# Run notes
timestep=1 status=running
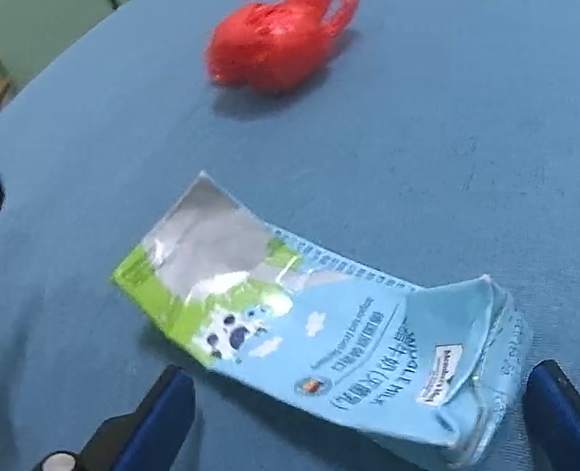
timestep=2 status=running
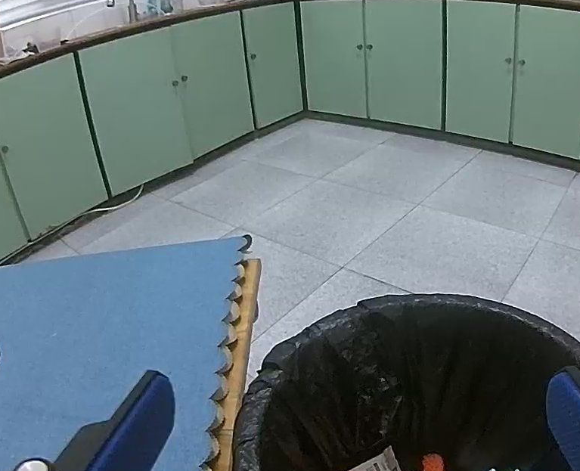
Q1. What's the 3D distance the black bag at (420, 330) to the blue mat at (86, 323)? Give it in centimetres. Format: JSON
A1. {"value_cm": 41.0}

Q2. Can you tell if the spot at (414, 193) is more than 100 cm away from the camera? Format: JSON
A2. {"value": true}

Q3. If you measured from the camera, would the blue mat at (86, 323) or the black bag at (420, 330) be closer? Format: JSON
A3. {"value": "black bag"}

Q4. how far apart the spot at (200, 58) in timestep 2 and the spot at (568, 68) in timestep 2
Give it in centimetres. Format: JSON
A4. {"value_cm": 173.9}

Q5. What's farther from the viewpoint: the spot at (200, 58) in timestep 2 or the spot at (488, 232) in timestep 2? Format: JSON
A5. {"value": "spot at (200, 58) in timestep 2"}

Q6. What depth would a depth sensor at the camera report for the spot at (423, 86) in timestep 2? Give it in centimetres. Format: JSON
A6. {"value_cm": 224.8}

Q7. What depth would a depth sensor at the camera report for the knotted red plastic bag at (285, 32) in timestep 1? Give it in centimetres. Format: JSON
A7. {"value_cm": 20.4}

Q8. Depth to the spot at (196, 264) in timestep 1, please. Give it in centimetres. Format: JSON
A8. {"value_cm": 13.9}

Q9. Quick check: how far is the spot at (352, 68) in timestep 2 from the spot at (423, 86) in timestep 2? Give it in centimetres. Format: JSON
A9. {"value_cm": 45.5}

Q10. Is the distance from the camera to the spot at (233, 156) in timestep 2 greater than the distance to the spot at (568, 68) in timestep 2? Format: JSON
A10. {"value": true}

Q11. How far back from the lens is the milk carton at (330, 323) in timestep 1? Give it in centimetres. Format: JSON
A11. {"value_cm": 12.0}

